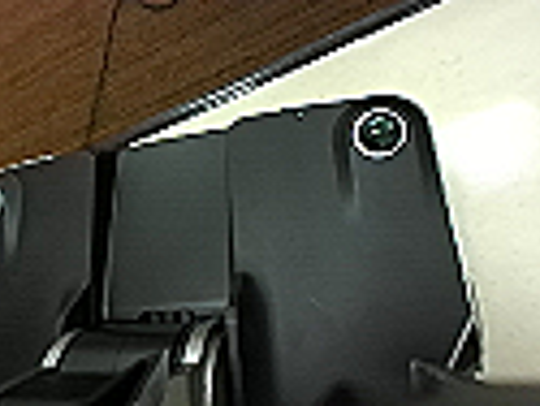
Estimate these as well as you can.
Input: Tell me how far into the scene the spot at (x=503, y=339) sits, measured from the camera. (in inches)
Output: 25.0 inches from the camera.
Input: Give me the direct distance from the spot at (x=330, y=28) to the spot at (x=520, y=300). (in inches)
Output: Straight line: 22.0 inches.
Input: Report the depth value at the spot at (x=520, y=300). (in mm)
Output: Estimated at 640 millimeters.
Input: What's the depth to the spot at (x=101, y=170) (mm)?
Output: The camera is 523 millimeters from the spot at (x=101, y=170).
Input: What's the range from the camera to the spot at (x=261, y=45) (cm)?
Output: Roughly 75.9 centimeters.
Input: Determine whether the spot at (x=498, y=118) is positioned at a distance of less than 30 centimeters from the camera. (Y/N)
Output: N
